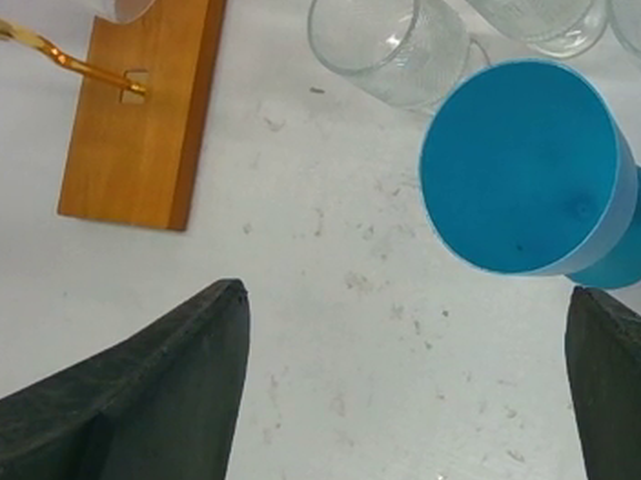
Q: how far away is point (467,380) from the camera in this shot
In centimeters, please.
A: 47.1
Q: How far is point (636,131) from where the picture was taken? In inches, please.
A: 17.0
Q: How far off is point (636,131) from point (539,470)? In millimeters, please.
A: 200
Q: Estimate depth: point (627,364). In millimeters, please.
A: 104
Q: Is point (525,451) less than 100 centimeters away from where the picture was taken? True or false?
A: True.
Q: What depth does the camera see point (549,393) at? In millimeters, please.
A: 443
